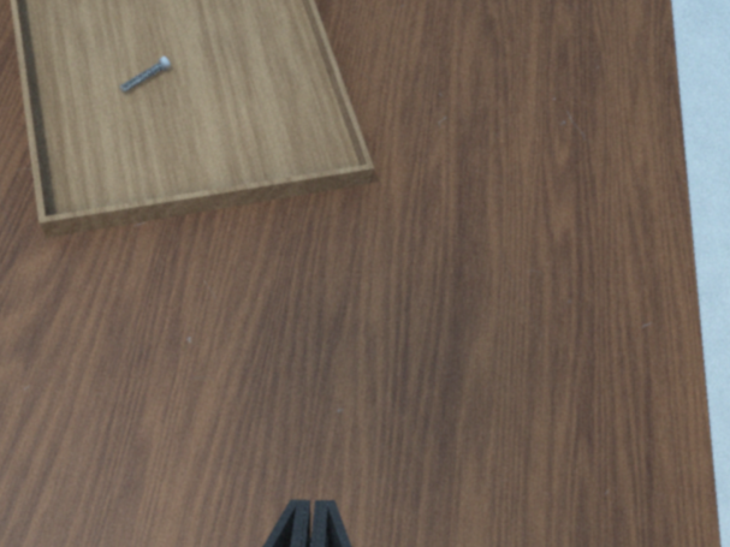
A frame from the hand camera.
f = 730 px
**Question:** how far between the tray at (194, 117) and the surface at (356, 177)
Use metres.
**Answer:** 0.103m

**Question:** How far is the bolt at (146, 75) from me, looking through this camera, in metres?
**Answer:** 0.431m

**Question:** From where this photo was taken, how far away is the tray at (194, 117), in metres?
**Answer:** 0.430m

**Question:** Estimate the camera's range to the surface at (65, 344). Use metres.
**Answer:** 0.361m

